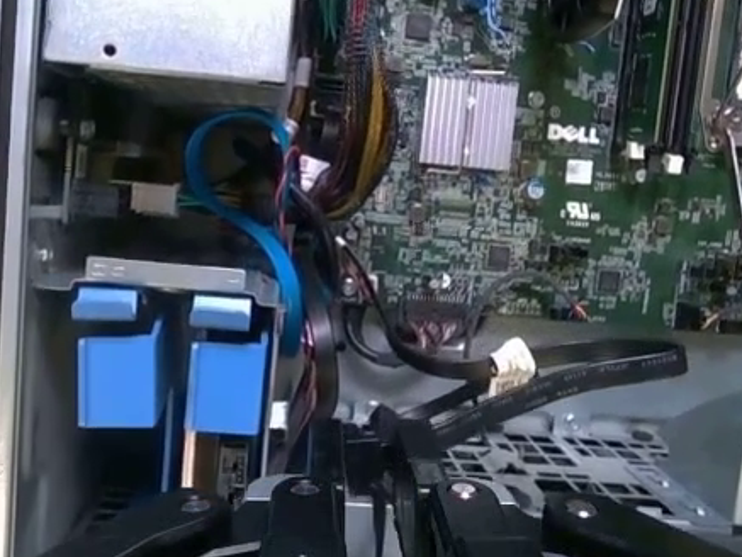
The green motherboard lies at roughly 13 in from the camera.
